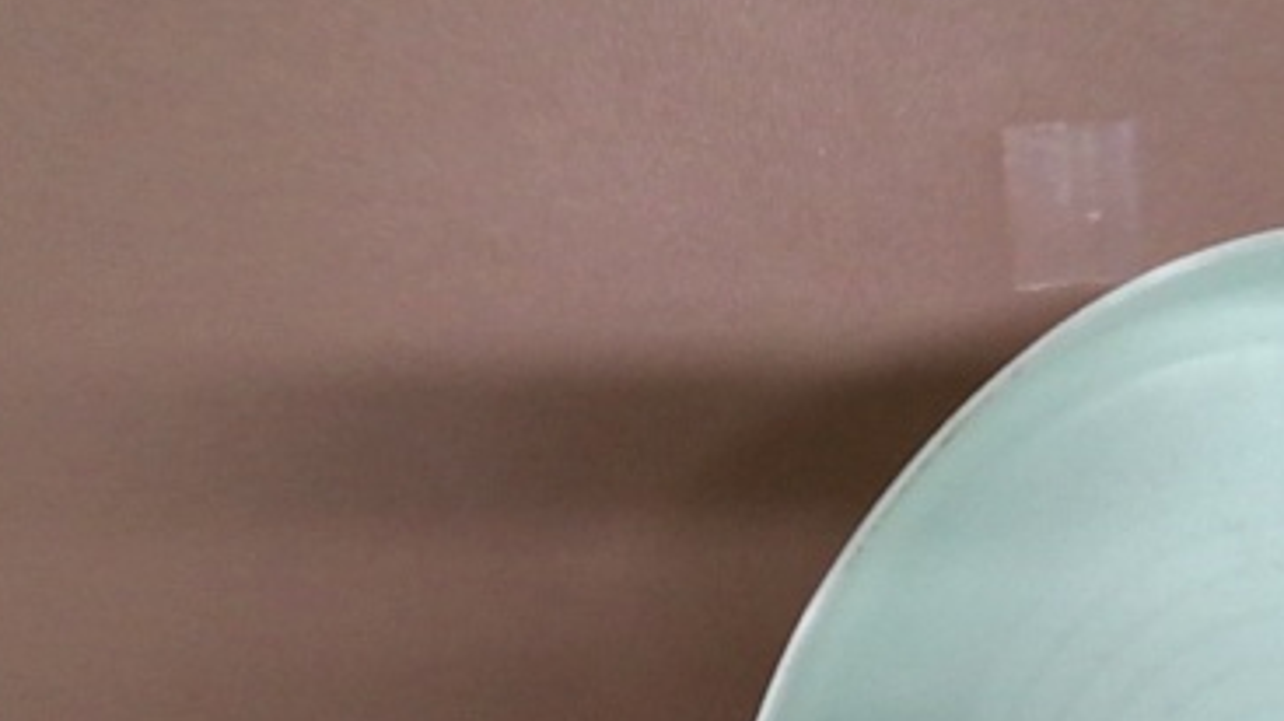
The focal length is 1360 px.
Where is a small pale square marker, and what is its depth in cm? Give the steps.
Pixel: (1072, 169)
Opposite edges: (1068, 125), (1079, 282)
Size in the image = √((1079 − 1068)² + (282 − 125)²) = 157 px
Actual size ≈ 2.8 cm
Distance from the camera = focal length × actual size ÷ size in the image = 1360 × 2.8 ÷ 157 = 24.3 cm
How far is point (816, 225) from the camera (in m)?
0.246
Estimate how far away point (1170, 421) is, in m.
0.177
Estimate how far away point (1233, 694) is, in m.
0.188
